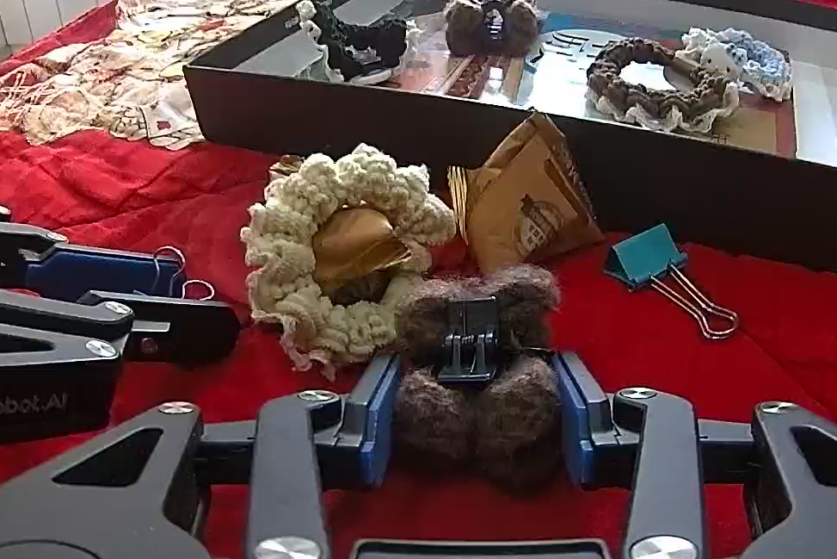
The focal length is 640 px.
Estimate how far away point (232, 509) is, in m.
0.127
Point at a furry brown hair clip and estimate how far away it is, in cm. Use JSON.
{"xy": [499, 428], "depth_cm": 12.6}
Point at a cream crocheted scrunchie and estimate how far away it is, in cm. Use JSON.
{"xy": [327, 335], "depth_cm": 17.4}
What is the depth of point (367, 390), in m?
0.109
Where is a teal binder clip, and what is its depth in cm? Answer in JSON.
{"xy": [643, 261], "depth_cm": 21.2}
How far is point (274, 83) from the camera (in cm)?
26.4
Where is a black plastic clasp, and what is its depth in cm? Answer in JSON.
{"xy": [470, 350], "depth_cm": 14.0}
